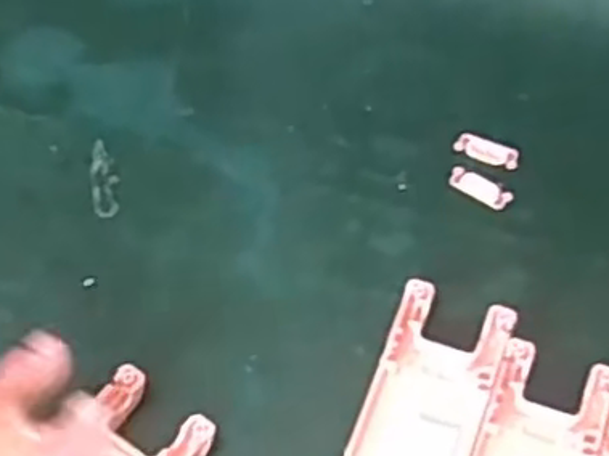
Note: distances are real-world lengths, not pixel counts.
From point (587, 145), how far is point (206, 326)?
158mm

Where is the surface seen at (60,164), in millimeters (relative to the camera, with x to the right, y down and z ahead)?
(-91, -23, 388)

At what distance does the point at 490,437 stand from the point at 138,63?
8.09 inches

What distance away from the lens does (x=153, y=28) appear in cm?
41.5

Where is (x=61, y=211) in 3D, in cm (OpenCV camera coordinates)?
(-8.8, -0.6, 37.8)

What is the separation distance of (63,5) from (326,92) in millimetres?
117

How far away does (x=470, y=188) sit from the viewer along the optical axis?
14.47 inches

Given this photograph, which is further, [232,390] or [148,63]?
[148,63]

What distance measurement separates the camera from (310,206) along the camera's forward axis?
0.369 m

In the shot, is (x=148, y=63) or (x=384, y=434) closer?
(x=384, y=434)

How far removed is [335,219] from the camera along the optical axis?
36.6 centimetres

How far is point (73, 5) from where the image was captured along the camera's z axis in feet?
1.398

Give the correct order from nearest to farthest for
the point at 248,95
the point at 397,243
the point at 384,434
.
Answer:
the point at 384,434, the point at 397,243, the point at 248,95

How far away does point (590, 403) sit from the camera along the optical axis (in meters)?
0.313

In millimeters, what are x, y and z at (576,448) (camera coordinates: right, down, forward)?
(88, 72, 309)

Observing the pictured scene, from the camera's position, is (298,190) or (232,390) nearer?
(232,390)

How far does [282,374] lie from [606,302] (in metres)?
0.117

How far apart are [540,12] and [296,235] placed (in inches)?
5.35

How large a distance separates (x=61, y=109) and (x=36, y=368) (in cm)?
12.7

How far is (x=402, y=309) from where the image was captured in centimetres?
33.3

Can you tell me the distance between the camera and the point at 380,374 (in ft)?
1.074

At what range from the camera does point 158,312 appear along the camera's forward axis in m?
0.353

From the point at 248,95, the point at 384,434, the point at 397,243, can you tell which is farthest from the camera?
the point at 248,95
